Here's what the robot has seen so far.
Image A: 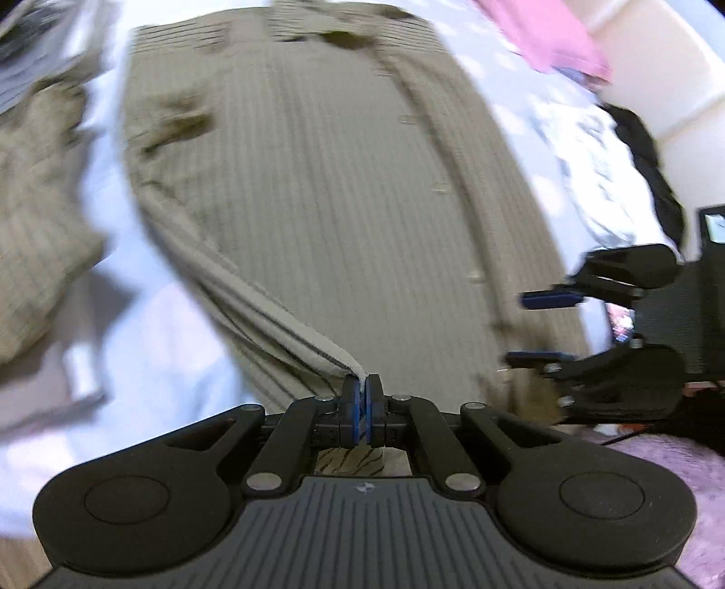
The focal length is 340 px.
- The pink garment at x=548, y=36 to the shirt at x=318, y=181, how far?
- Approx. 0.882 m.
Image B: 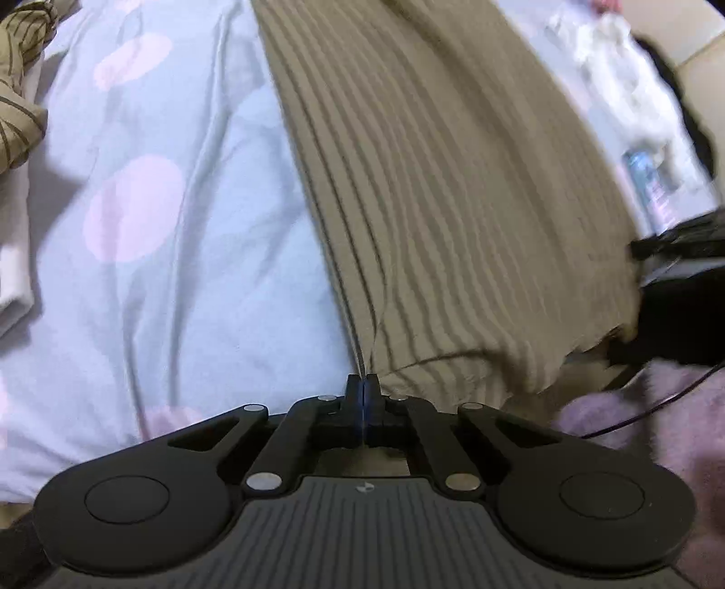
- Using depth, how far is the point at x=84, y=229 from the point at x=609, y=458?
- Approx. 0.254 m.
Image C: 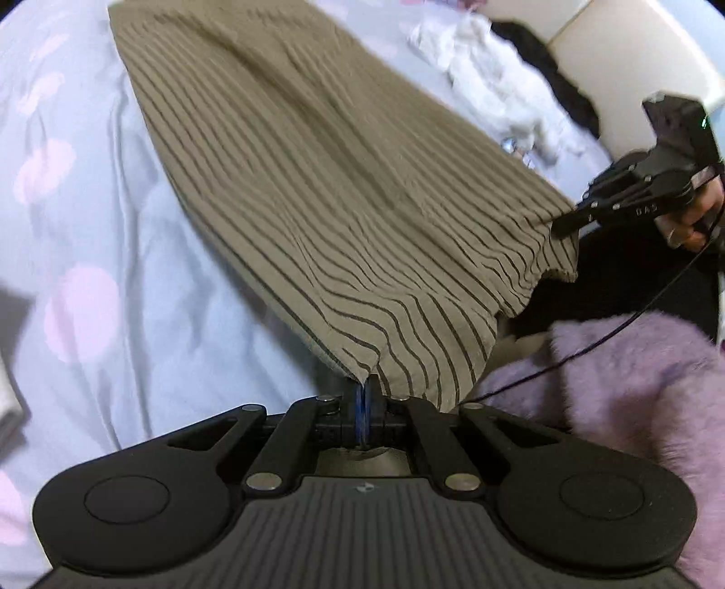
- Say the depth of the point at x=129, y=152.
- Approx. 0.216 m.
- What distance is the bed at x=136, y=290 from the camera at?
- Approx. 0.197 m.
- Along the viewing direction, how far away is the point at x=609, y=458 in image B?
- Approx. 0.056 m.
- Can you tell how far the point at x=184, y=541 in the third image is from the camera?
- Approx. 0.040 m.
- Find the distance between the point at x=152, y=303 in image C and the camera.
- Approx. 0.200 m.
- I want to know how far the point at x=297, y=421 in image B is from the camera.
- Approx. 0.086 m.
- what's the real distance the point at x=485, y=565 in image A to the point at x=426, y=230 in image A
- Approx. 0.293 m.
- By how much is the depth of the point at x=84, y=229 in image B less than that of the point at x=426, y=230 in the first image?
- 0.163 m.
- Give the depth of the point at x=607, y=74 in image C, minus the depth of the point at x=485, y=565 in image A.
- 0.576 m.
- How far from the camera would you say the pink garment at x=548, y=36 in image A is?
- Approx. 0.614 m.
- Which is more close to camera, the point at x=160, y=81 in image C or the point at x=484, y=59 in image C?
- The point at x=160, y=81 in image C.
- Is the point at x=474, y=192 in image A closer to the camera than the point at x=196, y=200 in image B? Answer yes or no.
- No.
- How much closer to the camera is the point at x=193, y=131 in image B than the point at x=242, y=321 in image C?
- 0.053 m.
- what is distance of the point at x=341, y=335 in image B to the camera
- Approx. 0.178 m.
